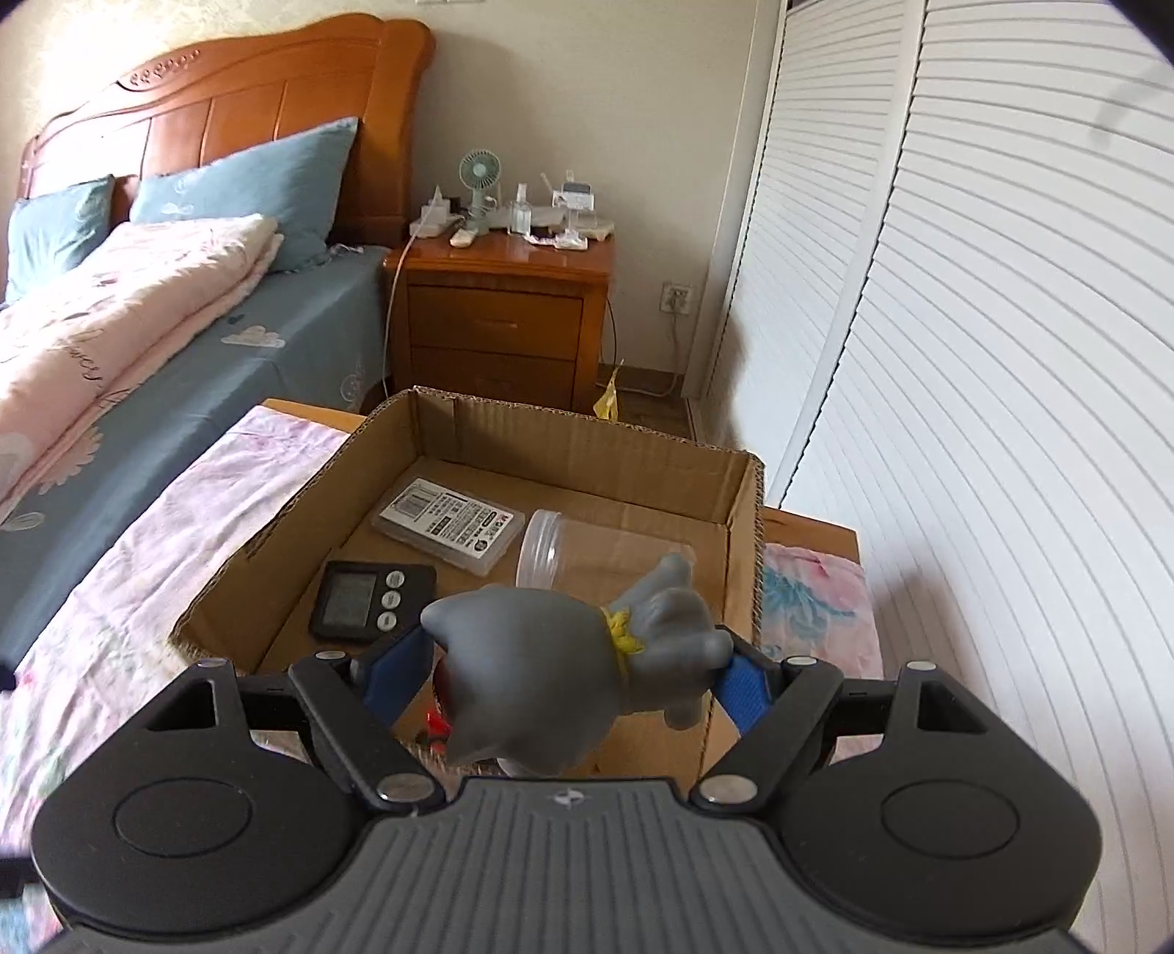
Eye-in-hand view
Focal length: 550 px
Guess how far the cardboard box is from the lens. Roughly 25 cm.
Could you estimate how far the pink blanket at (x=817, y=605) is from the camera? It's 34 cm away.
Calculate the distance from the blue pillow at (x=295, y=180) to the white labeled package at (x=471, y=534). Approximately 108 cm.
